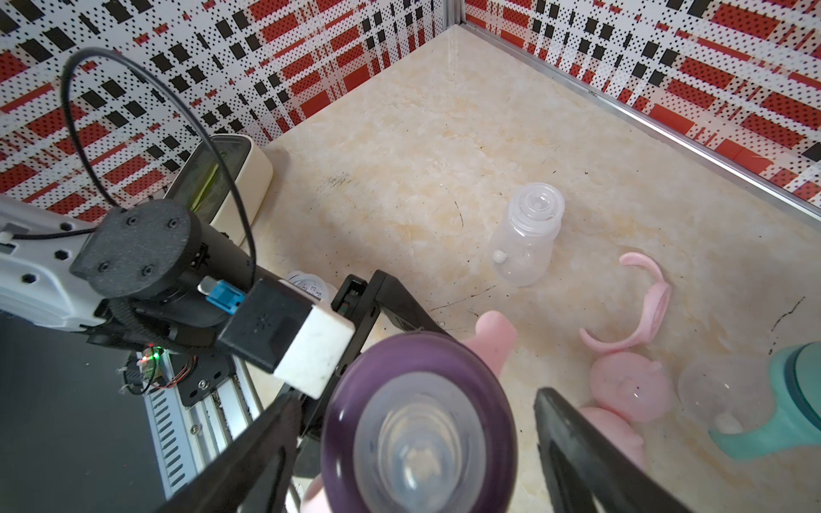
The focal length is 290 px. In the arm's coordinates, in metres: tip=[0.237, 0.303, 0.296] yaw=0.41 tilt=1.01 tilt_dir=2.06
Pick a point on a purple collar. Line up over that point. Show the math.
Purple collar: at (421, 350)
Where the gripper would land: (415, 416)
Gap right in the picture ~ 0.003 m
Gap up in the picture ~ 0.019 m
Picture right, in the arm's axes = (cos(yaw), sin(yaw)) = (cos(0.41), sin(0.41)) = (0.917, 0.399)
Picture up, in the arm's axes = (-sin(yaw), cos(yaw)) = (-0.399, 0.917)
Move = gap right * picture right + gap up * picture up = 0.003 * (0.917, 0.399) + 0.019 * (-0.399, 0.917) = (-0.005, 0.019) m
Goal = tip + move = (0.237, 0.303) + (-0.005, 0.019) = (0.232, 0.322) m
Distance to move = sqrt((-0.005)**2 + 0.019**2) = 0.01965 m
Lined up before moving (within 0.02 m)? 0.01965 < 0.02, so yes
